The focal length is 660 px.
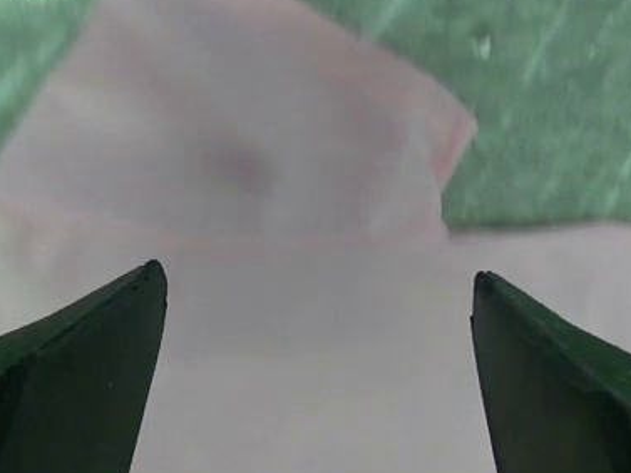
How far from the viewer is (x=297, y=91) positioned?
0.255 meters

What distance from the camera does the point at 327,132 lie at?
0.866ft

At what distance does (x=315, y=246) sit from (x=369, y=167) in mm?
40

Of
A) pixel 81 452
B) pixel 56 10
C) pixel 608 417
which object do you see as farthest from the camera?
pixel 56 10

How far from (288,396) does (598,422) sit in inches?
9.02

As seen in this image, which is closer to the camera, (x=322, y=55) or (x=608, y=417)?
(x=608, y=417)

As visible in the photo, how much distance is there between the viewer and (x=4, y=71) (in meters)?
0.223

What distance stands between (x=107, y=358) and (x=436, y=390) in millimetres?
230

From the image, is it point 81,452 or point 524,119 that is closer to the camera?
point 81,452

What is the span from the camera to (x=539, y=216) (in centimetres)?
30.8

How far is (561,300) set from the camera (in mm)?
328

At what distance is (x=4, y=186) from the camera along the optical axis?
0.767ft

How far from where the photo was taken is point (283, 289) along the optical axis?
279 mm

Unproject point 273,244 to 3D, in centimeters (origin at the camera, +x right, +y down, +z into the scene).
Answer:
(-1.7, 0.3, 27.1)

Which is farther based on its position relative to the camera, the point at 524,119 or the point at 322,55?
the point at 524,119

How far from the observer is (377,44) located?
0.850ft

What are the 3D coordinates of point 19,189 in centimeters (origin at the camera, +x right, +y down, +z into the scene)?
(-10.5, -1.7, 23.5)

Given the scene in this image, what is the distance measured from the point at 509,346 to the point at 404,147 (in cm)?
16.9

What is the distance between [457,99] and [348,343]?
118mm

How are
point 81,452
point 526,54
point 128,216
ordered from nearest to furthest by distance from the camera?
1. point 81,452
2. point 128,216
3. point 526,54

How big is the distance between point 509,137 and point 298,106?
0.328 ft

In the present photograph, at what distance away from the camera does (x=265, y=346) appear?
0.285 meters

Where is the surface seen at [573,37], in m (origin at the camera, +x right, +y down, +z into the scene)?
(0.116, -0.089, 0.285)
